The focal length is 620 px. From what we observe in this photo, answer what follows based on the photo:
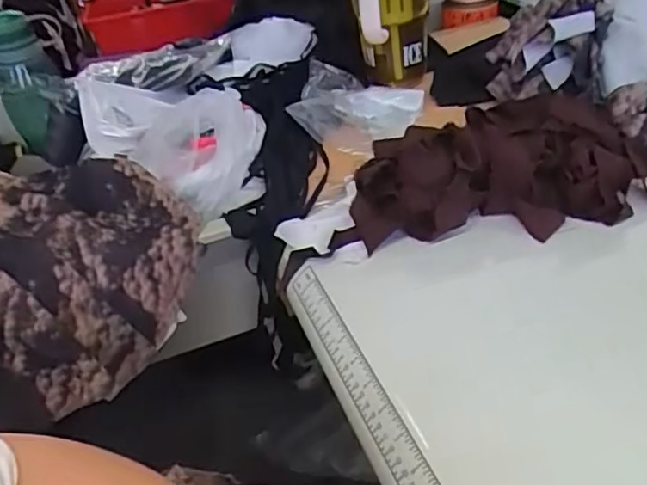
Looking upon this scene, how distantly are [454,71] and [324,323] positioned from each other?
0.445 meters

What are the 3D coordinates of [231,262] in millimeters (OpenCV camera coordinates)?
(-92, 20, 616)

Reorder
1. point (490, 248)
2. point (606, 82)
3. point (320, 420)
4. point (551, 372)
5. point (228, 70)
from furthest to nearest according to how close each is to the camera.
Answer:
point (320, 420) > point (228, 70) > point (606, 82) > point (551, 372) > point (490, 248)

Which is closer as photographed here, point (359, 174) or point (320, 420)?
point (359, 174)

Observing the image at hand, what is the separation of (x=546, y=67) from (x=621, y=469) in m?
0.434

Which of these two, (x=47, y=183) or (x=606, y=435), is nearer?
(x=606, y=435)

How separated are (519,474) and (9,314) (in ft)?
1.658

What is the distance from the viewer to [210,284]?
62.0 cm

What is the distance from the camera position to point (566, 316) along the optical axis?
1.839ft

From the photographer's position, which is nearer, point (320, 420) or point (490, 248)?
point (490, 248)

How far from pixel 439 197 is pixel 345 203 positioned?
0.288 ft

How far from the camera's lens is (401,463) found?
386mm

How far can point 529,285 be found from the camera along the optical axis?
54.0 centimetres

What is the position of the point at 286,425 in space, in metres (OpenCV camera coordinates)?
(-0.075, 0.379, 1.281)

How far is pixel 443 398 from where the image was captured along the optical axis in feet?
1.963

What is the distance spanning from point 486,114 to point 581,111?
0.113 m

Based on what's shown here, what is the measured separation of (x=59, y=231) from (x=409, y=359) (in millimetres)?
351

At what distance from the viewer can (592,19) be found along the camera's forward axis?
66.0cm

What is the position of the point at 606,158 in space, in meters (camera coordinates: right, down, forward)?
(0.244, -0.073, 0.523)

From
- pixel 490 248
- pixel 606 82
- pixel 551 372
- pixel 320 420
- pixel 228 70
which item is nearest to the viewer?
pixel 490 248

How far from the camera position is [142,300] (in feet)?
1.913

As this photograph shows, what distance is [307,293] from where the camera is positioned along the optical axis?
537 millimetres

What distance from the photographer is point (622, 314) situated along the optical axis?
560 mm
